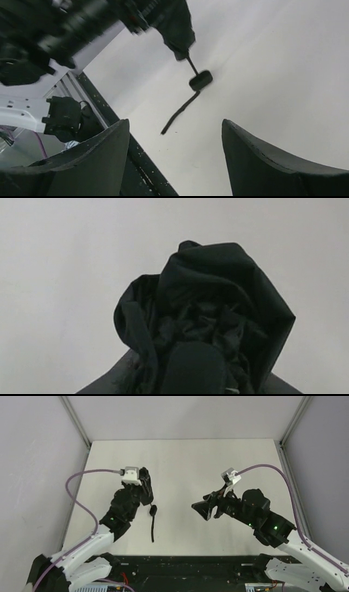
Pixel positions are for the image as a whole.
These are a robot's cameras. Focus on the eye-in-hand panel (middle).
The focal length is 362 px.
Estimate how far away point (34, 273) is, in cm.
45.4
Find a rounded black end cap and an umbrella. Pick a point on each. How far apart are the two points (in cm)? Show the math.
Rounded black end cap: at (192, 383), depth: about 8.8 cm
Umbrella: at (207, 304), depth: about 10.4 cm
Gap across the image: about 2.0 cm
Depth gap = 10.4 - 8.8 = 1.6 cm
Straight-line distance = sqrt(gap across the image^2 + depth gap^2) = sqrt(2.0^2 + 1.6^2) = 2.6 cm
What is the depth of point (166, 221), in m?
0.543
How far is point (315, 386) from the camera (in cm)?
40.0
